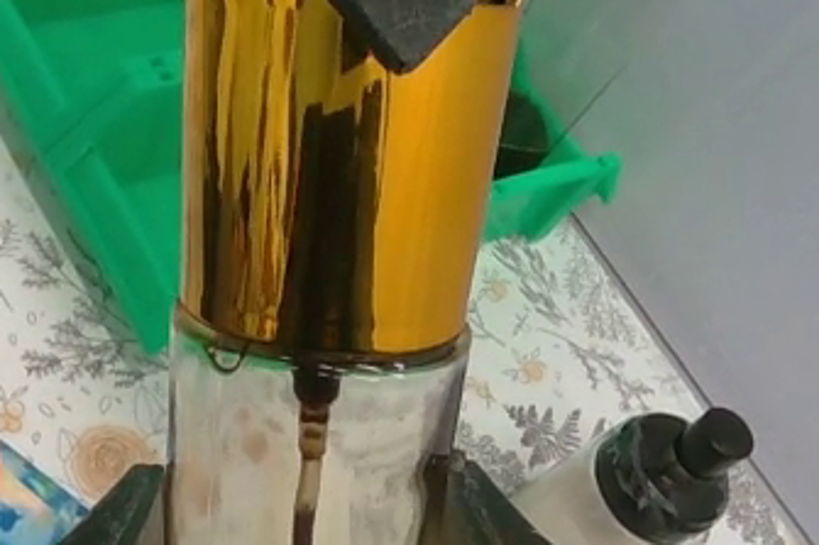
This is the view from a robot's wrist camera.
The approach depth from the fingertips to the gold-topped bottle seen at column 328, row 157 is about 0.7 centimetres.
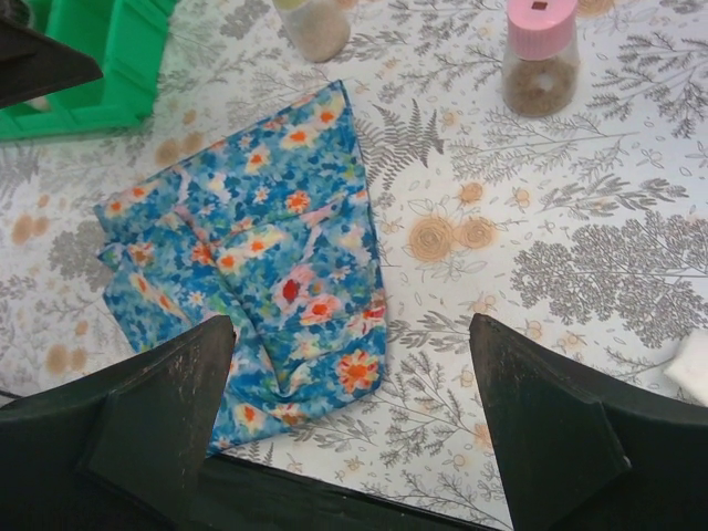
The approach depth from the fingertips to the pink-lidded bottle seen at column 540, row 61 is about 25.1 centimetres.
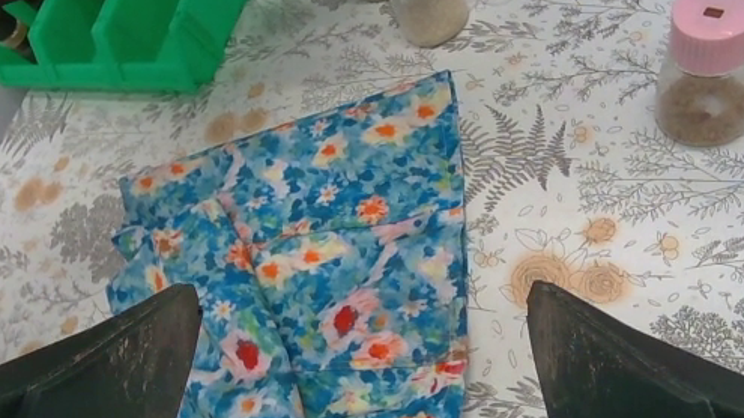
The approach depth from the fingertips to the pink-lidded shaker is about 21.0 centimetres.
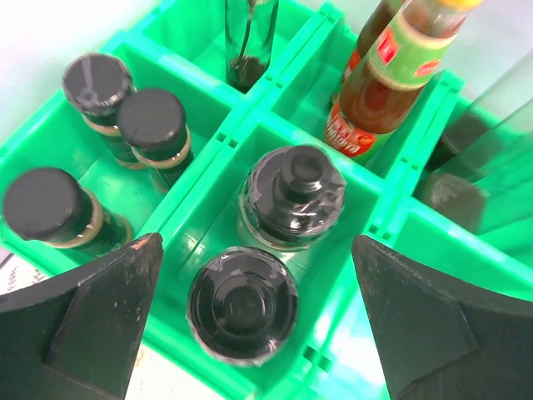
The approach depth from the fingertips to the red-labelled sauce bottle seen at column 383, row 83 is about 10.5 centimetres.
